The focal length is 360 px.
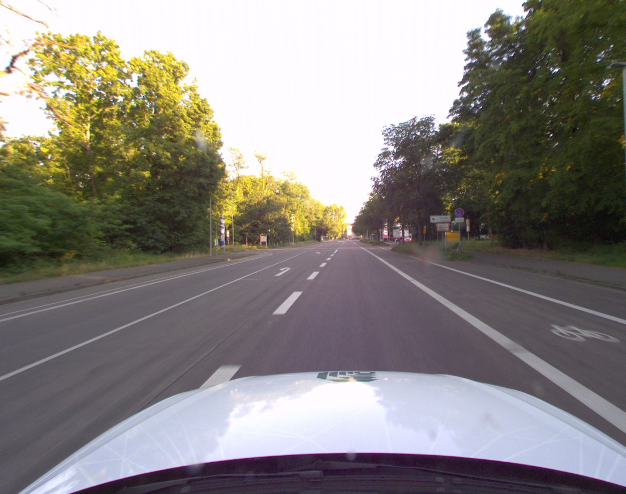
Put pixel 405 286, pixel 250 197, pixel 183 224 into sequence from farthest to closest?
pixel 250 197 → pixel 183 224 → pixel 405 286

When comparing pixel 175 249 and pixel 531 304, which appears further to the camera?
pixel 175 249

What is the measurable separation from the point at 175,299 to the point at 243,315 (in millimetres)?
3844

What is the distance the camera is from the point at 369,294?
9730 mm

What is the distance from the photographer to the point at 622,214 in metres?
16.9

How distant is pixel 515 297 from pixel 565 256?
1257 centimetres

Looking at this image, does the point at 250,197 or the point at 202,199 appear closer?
the point at 202,199

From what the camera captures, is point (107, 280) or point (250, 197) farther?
point (250, 197)

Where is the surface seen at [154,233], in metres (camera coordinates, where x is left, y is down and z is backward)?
(13.56, -1.22, -32.34)

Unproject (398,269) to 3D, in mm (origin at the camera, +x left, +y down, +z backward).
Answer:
(-4194, 1077, -17058)

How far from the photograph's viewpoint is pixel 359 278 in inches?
531

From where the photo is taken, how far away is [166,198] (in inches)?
1284

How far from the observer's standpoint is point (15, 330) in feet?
25.7

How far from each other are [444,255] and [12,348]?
74.6 feet

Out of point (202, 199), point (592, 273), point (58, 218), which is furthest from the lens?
point (202, 199)

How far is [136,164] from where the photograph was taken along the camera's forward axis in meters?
30.8

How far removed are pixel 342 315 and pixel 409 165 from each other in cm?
2607

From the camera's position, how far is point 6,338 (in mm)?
7046

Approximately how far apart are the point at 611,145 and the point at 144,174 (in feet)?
105

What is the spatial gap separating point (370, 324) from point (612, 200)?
57.3 ft

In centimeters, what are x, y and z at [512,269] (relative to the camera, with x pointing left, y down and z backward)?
(-965, 109, -1653)

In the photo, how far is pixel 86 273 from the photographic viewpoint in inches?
834

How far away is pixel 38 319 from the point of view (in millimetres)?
8859
